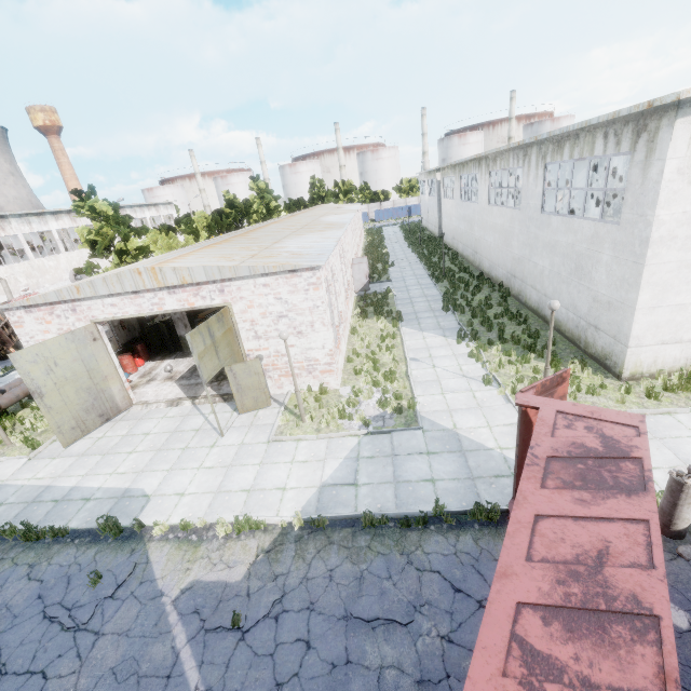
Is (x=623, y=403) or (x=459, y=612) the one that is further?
(x=623, y=403)

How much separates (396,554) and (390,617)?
3.94 feet

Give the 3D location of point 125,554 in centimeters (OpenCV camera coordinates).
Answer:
(-530, 504, 834)

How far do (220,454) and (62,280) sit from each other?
4133 cm

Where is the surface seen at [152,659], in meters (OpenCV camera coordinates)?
(-3.49, 5.68, 6.26)

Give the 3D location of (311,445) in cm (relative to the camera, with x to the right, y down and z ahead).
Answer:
(-108, 318, 1099)

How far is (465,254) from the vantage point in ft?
100

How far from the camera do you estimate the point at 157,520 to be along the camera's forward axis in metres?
8.72

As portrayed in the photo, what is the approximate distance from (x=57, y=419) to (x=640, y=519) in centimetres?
1621

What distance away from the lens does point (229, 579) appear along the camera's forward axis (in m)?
7.39

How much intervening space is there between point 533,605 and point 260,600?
18.2 ft

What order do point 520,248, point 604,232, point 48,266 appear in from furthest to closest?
point 48,266, point 520,248, point 604,232

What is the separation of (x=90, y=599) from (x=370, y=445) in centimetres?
742

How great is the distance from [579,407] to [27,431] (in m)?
18.8

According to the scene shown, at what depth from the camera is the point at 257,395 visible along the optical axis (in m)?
12.9

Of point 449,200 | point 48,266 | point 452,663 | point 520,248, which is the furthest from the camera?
point 48,266

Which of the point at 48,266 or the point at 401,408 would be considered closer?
the point at 401,408

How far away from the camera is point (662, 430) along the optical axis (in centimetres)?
944

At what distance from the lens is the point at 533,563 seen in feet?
12.5

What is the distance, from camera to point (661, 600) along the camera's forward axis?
332cm

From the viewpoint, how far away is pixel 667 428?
948 cm

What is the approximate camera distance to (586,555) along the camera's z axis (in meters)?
3.82

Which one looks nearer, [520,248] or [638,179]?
[638,179]
